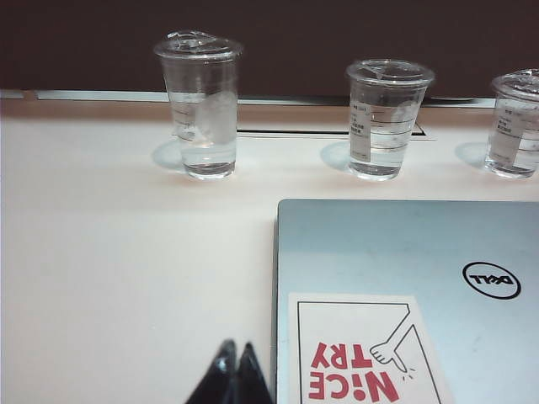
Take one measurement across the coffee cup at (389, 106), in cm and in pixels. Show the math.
Actual size ≈ 14.1 cm
Edges: (389, 179), (390, 59)
Size in pixels = √((390 − 389)² + (179 − 59)²) = 120 px
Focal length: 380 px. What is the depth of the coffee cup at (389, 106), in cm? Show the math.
Depth = focal length × actual size / size in pixels = 380 × 14.1 / 120 = 44.6 cm
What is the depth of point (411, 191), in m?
0.45
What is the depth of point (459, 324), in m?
0.26
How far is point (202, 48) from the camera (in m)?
0.40
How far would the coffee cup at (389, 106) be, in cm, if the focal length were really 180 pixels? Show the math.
Depth = focal length × actual size / size in pixels = 180 × 14.1 / 120 = 21.1 cm
